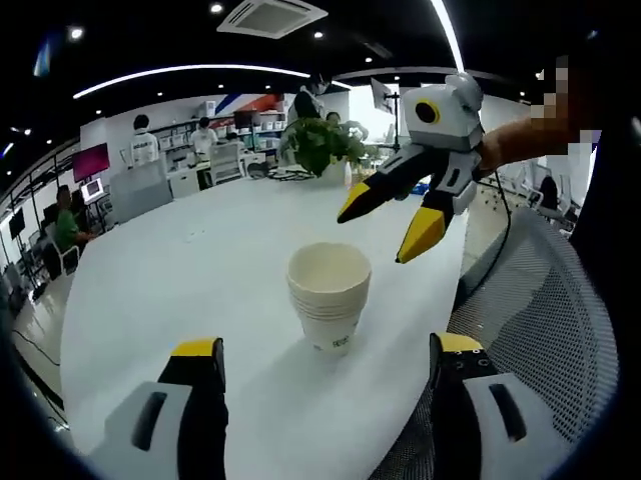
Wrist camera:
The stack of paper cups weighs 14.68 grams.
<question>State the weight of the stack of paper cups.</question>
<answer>The stack of paper cups weighs 14.68 grams.</answer>
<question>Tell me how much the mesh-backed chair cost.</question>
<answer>I can't tell the price of the chair from the photo.</answer>
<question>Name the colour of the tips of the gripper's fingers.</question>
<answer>The tips of the gripper's fingers are yellow.</answer>
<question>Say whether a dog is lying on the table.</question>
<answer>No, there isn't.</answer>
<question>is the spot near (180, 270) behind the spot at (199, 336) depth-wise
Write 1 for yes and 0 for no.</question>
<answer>1</answer>
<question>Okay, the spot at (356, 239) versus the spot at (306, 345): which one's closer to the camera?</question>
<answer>The spot at (306, 345), I think.</answer>
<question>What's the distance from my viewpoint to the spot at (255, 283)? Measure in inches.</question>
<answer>The camera is 13.2 inches from the spot at (255, 283).</answer>
